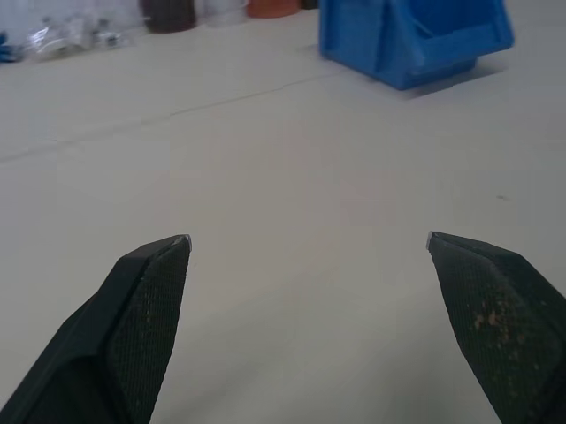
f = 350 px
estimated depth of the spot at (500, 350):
6.9 cm
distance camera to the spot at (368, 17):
33.5 cm
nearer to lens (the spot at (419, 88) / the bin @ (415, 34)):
the bin @ (415, 34)
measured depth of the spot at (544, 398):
5.9 cm
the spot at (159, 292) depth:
7.8 cm
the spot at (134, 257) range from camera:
7.8 cm
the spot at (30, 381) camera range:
5.6 cm
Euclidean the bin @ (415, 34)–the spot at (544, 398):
30.9 cm
